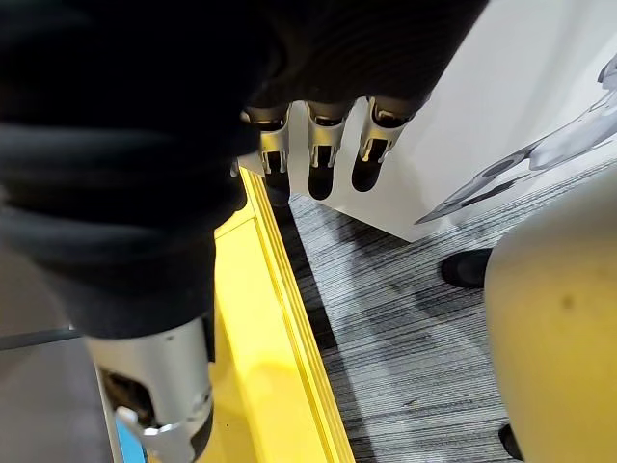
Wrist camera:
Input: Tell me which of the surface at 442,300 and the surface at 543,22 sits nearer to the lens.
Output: surface at 543,22
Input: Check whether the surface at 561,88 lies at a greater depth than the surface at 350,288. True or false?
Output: False
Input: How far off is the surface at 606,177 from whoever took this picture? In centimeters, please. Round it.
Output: 15
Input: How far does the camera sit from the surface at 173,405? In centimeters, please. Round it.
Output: 8
